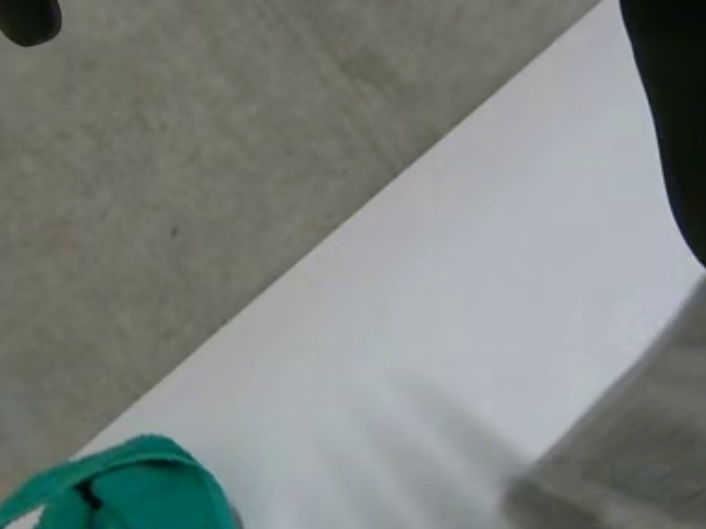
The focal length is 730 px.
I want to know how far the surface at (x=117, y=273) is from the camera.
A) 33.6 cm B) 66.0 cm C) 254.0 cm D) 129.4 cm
B
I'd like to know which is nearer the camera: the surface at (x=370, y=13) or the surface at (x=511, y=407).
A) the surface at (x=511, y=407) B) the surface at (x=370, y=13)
A
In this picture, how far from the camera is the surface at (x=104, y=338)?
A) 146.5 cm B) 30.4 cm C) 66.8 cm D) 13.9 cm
C
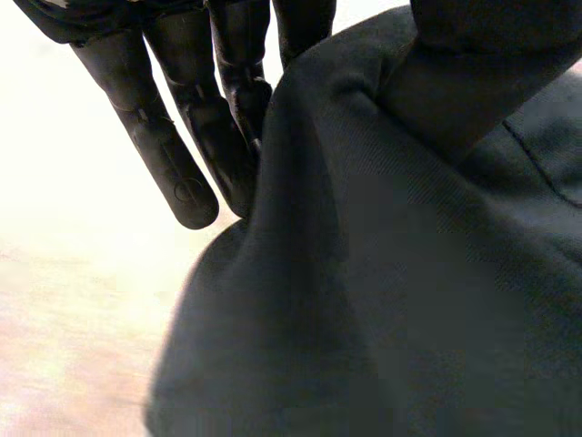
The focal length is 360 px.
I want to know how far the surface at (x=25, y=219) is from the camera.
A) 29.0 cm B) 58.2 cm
B
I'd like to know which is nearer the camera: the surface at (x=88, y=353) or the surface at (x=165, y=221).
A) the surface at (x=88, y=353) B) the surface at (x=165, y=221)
A
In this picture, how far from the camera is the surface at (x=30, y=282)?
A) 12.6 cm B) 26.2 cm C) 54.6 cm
C
